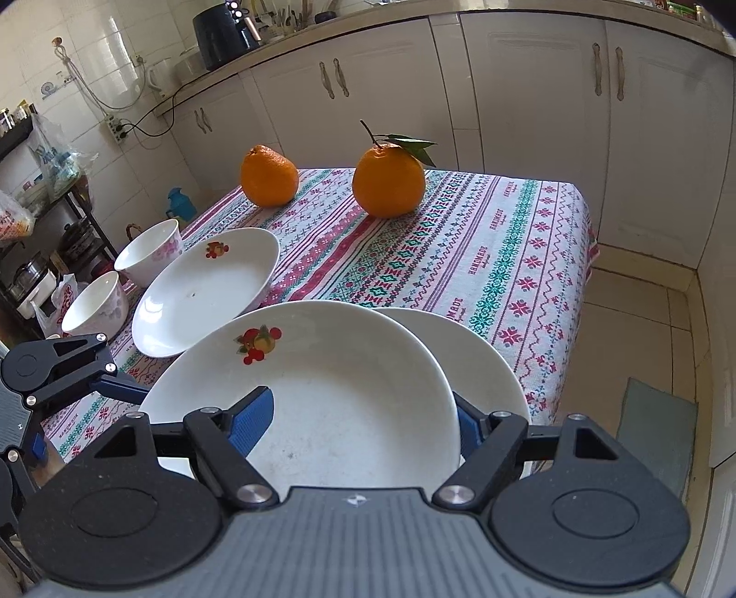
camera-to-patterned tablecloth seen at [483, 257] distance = 11.3 in
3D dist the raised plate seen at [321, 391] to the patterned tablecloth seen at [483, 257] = 7.8 in
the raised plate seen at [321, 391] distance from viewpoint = 6.6 in
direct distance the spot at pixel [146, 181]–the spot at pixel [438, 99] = 61.9 in
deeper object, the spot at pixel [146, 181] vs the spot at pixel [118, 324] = the spot at pixel [146, 181]
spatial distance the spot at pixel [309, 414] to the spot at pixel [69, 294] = 54.0 in
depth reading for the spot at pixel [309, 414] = 6.4 in
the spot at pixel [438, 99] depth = 32.6 in
